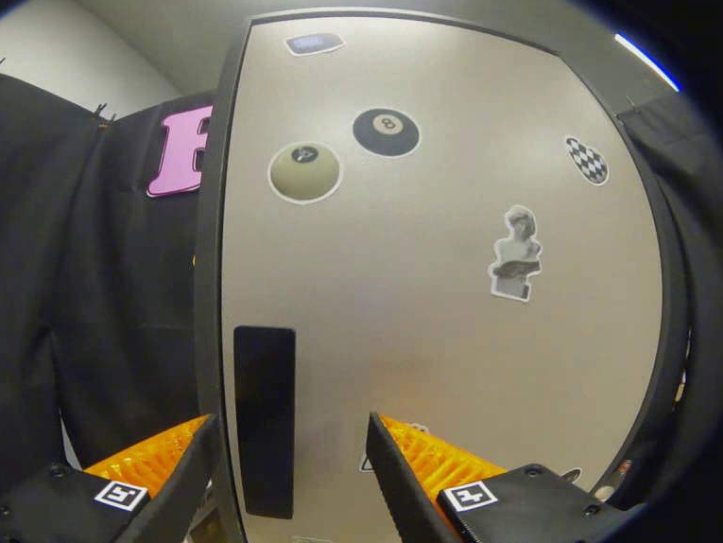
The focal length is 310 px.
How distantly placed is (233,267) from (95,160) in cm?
111.6

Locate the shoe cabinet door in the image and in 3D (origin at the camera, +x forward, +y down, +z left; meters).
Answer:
[436,323], at (0.174, 0.033, -0.044)

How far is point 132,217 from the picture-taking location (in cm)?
68.8

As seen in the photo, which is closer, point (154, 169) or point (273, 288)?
point (273, 288)

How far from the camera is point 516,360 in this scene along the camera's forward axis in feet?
0.56

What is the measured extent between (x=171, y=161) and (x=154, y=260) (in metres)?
0.34

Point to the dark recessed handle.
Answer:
(263, 422)

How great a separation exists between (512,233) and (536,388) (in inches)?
4.53

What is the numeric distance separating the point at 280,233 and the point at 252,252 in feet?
0.07

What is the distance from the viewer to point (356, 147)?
18.6cm

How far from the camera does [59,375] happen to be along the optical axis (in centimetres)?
59.1

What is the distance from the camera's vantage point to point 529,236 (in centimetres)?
17.8

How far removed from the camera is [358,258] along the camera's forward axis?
0.585ft

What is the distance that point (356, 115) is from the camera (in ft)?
0.62

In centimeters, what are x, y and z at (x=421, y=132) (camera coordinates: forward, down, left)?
(18.7, -10.6, -4.4)

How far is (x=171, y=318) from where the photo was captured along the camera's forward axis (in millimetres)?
630

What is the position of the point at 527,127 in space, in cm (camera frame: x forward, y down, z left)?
(18.6, -12.6, -13.3)

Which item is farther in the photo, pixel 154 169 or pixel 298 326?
pixel 154 169
